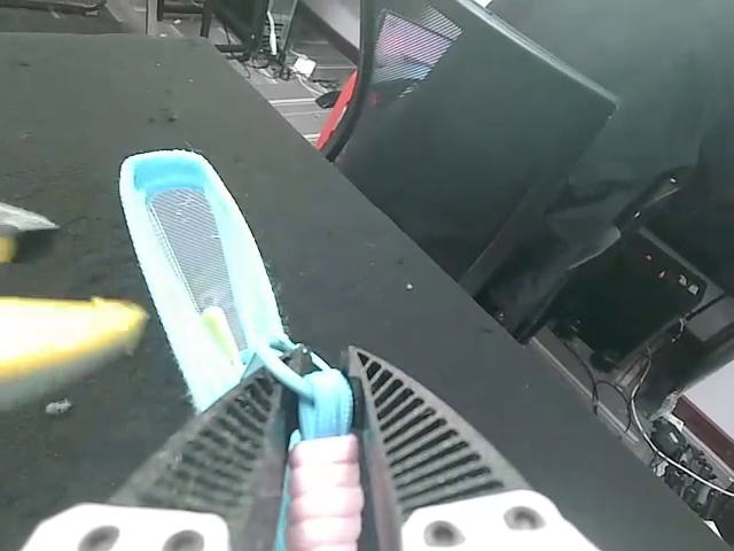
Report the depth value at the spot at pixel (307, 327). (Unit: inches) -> 16.1 in.
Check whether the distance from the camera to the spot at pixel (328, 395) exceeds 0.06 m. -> Yes.
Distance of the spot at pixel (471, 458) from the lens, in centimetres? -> 9.3 cm.
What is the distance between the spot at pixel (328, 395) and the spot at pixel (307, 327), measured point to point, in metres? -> 0.293 m.
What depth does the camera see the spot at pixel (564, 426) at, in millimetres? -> 434 mm.
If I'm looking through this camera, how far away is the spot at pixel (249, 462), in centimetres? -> 9.3 cm.
